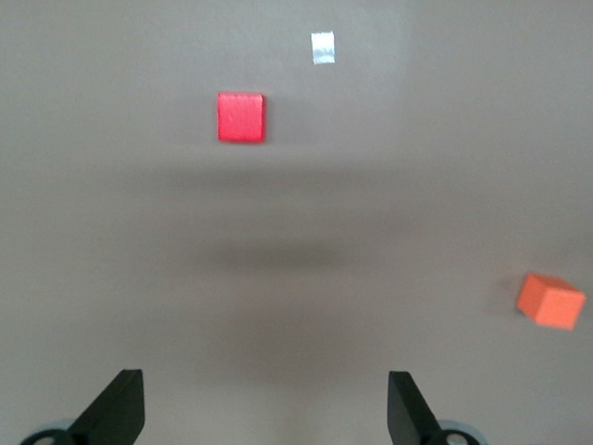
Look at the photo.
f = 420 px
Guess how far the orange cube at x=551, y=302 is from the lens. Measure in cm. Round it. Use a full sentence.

Looking through the camera, the orange cube at x=551, y=302 is about 51 centimeters away.

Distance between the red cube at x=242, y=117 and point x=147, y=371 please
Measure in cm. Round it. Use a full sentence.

Measured in 3D, the distance from the red cube at x=242, y=117 to point x=147, y=371 is 38 centimeters.

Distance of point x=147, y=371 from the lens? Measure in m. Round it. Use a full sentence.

The distance between the lens and point x=147, y=371 is 0.58 meters.

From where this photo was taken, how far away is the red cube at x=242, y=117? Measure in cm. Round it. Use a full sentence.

Along the camera's viewing axis, the red cube at x=242, y=117 is 43 centimeters out.

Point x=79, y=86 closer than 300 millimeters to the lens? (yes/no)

no

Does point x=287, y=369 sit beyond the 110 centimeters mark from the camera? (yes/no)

no

